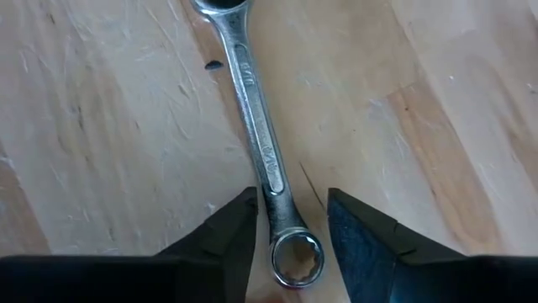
Along where the gripper points, the separation between its tips and the slim silver wrench at [255, 126] is 1 cm.
